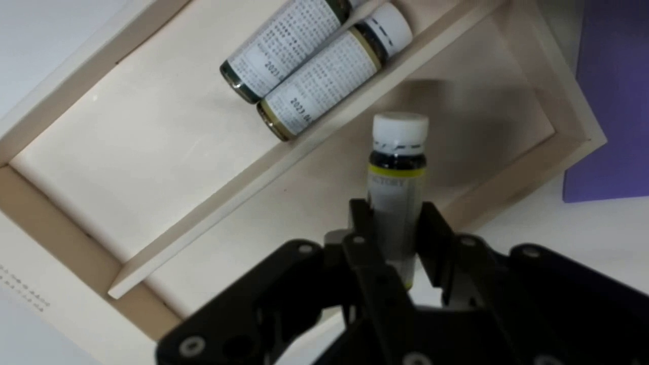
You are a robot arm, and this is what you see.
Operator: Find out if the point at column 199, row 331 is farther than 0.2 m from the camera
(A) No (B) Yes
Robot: A
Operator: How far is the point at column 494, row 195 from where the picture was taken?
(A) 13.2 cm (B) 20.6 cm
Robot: B
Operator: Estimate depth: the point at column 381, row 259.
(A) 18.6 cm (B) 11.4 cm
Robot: B
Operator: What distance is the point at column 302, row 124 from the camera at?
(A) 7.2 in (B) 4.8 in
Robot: A
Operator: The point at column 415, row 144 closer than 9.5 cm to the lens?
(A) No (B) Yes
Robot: A
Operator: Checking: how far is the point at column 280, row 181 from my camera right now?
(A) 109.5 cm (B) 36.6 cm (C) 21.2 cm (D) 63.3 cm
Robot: C
